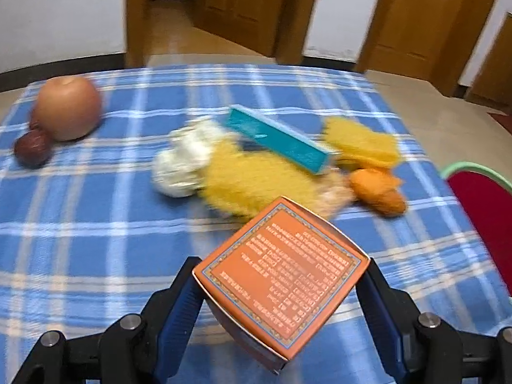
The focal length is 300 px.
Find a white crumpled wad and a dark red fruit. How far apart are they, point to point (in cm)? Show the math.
White crumpled wad: at (184, 164), depth ≈ 20.2 cm
Dark red fruit: at (33, 149), depth ≈ 20.6 cm
Difference across the image ≈ 16.6 cm
Depth difference = 20.6 - 20.2 = 0.4 cm
Total distance = √(difference across the image² + depth difference²) = √(16.6² + 0.4²) = 16.6 cm
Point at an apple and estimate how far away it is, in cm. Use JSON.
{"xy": [67, 108], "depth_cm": 21.9}
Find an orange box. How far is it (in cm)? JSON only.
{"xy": [283, 278], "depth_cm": 9.4}
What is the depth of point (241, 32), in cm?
180.3
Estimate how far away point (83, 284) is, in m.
0.16
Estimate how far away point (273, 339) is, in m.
0.08
